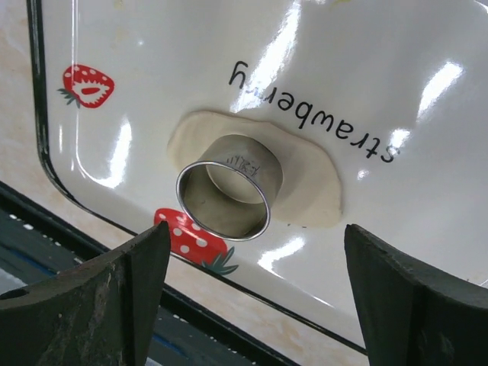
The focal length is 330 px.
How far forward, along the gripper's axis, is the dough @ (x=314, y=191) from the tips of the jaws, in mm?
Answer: Approx. 56 mm
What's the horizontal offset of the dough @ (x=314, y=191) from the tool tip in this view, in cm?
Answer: Right: 3.6 cm
